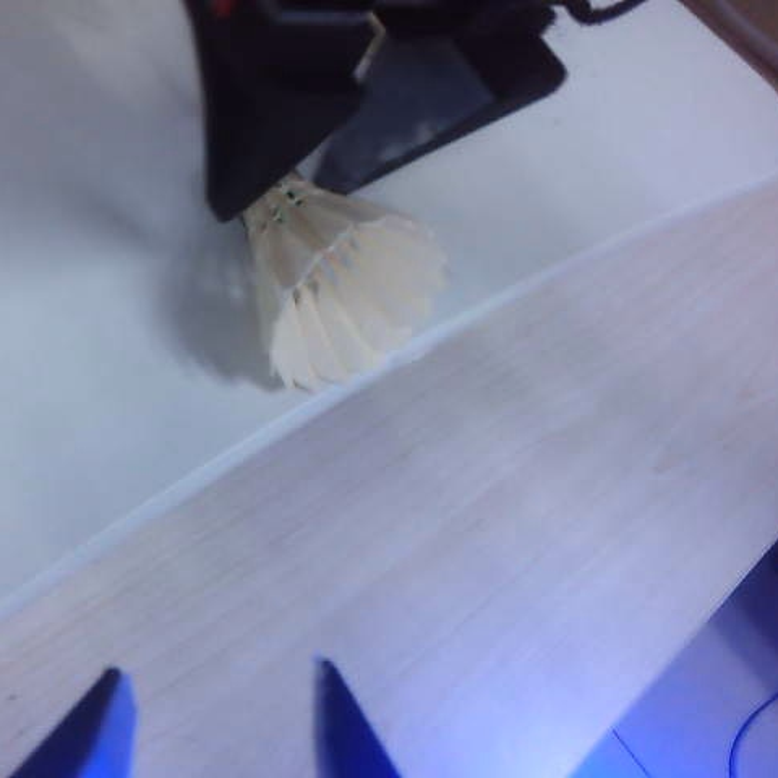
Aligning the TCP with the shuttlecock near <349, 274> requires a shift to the right.
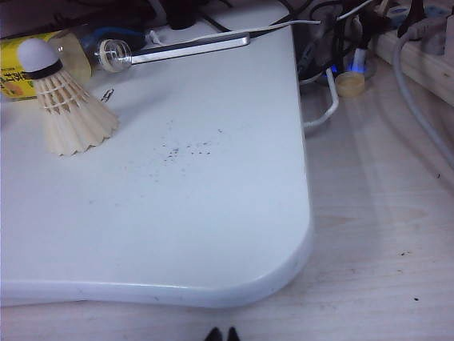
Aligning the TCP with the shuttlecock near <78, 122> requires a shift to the left.
